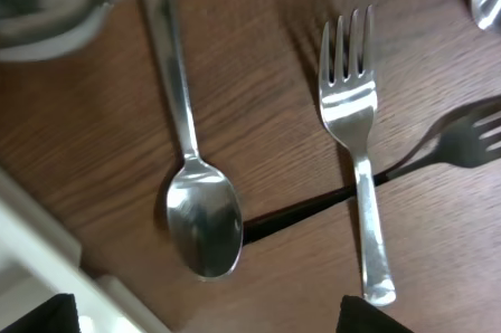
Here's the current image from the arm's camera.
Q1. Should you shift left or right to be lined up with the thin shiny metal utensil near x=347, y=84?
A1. Right.

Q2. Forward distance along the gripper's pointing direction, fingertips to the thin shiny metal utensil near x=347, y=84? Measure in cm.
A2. 10.4 centimetres.

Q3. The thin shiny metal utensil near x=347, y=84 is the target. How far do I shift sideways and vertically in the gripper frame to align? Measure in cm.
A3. 6.8 centimetres right; 4.1 centimetres up.

